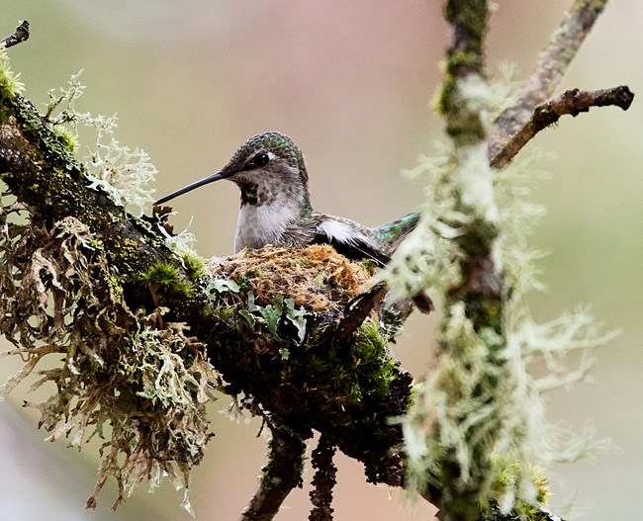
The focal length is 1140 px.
how big is the nest lengthwise
A rough figure will do.
4 centimetres.
Order the nest and the hummingbird by distance to the camera: which is closest?
The nest.
